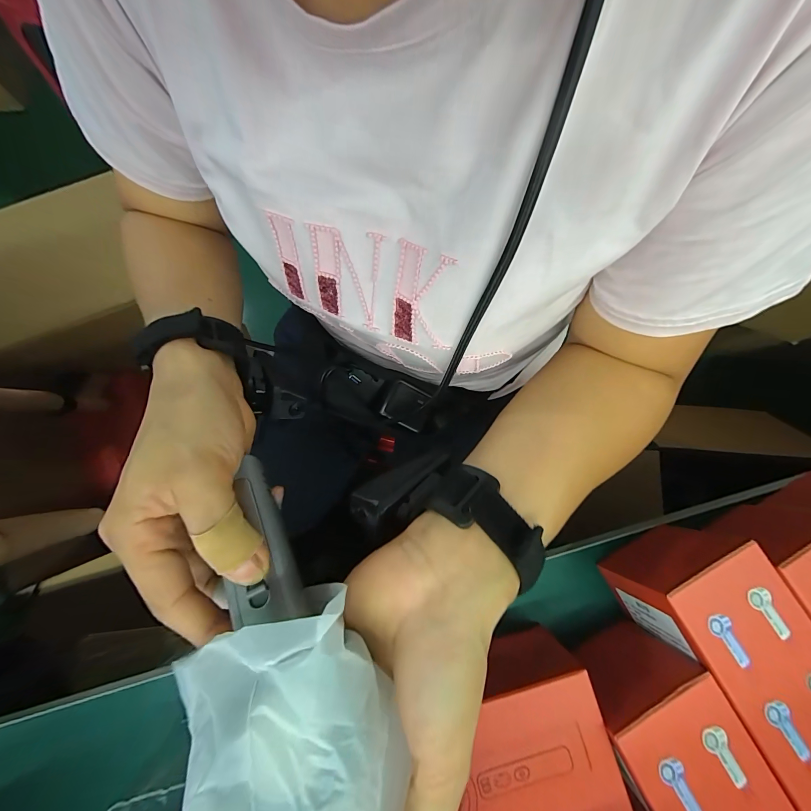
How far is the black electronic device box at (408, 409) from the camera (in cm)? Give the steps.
Edges: (383, 396), (427, 415)
Physical size ≈ 5.4 cm
Size in pixels = √((427 - 383)² + (415 - 396)²) = 48 px
Focal length ≈ 340 px
Depth = focal length · physical size / size in pixels = 340 · 5.4 / 48 = 38.3 cm
